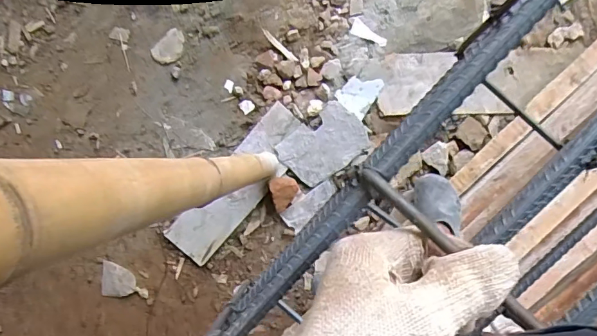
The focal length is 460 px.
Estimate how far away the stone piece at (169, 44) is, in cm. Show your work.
Edge pixels: (182, 32), (155, 60)
Actual size ≈ 11.5 cm
Apparent size = √((182 - 155)² + (60 - 32)²) = 39 px
Distance from the camera = focal length · actual size / apparent size = 460 · 11.5 / 39 = 135.6 cm
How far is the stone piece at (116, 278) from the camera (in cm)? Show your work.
Edge pixels: (111, 261), (112, 297)
Actual size ≈ 11.3 cm
Apparent size = √((112 - 111)² + (297 - 261)²) = 36 px
Distance from the camera = focal length · actual size / apparent size = 460 · 11.3 / 36 = 144.4 cm
